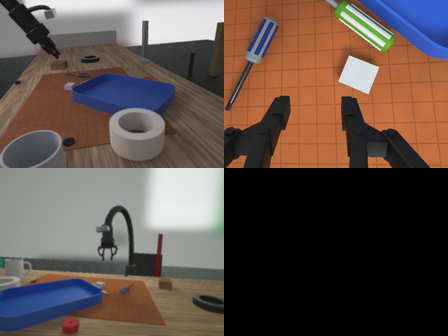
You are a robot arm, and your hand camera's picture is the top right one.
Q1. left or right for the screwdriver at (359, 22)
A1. right

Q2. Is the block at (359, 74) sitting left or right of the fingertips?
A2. right

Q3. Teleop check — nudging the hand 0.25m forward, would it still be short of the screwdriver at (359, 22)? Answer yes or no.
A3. no

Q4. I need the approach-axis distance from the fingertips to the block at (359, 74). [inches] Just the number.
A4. 4.0

